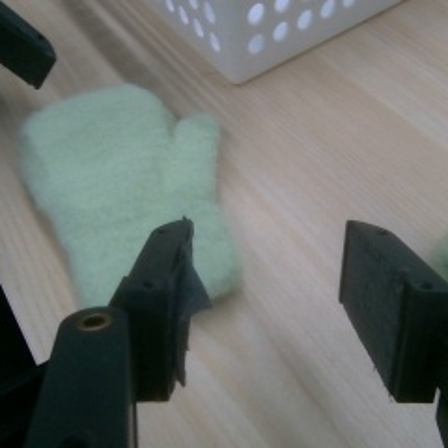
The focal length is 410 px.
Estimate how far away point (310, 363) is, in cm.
14.1
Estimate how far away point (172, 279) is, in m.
0.072
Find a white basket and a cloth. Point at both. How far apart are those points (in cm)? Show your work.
White basket: pixel (247, 34), depth ≈ 18.5 cm
Cloth: pixel (116, 163), depth ≈ 16.3 cm
Gap in the image plane ≈ 8.2 cm
Depth gap = 18.5 - 16.3 = 2.2 cm
Total distance = √(gap in the image plane² + depth gap²) = √(8.2² + 2.2²) = 8.5 cm
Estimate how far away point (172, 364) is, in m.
0.070
